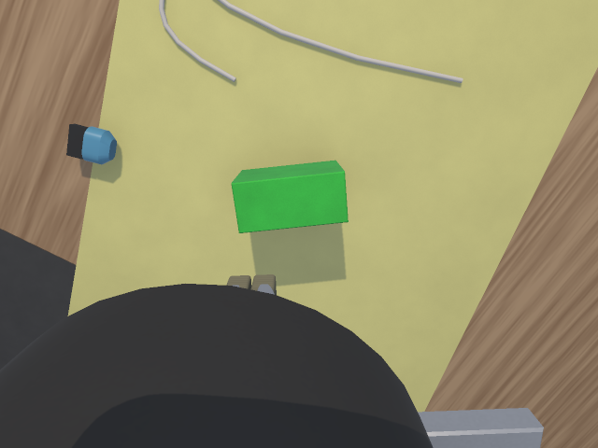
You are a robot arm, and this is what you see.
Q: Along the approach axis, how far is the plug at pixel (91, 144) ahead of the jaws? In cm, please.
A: That'd be 15.4 centimetres.
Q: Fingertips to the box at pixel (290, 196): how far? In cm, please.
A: 11.6 centimetres, roughly.
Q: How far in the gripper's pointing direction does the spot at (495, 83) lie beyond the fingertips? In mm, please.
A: 170 millimetres along the approach axis.
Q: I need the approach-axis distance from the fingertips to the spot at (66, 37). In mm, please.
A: The spot at (66, 37): 171 millimetres.
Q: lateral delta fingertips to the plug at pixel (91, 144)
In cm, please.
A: That's 13.3 centimetres left.
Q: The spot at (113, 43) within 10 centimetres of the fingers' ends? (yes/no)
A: no
